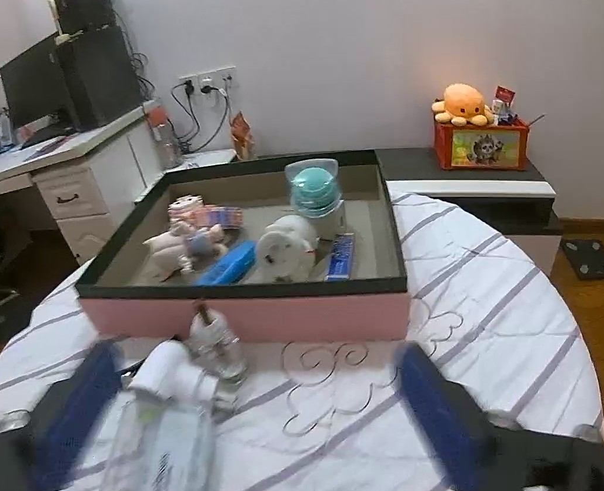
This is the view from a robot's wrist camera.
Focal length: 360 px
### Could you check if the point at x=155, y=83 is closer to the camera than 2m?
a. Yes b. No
a

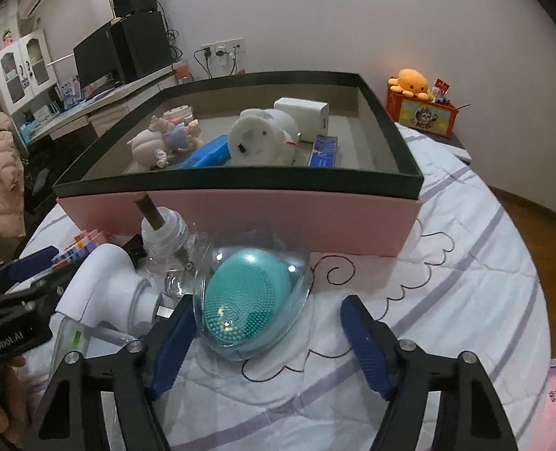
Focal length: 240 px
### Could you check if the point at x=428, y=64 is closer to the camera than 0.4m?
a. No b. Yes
a

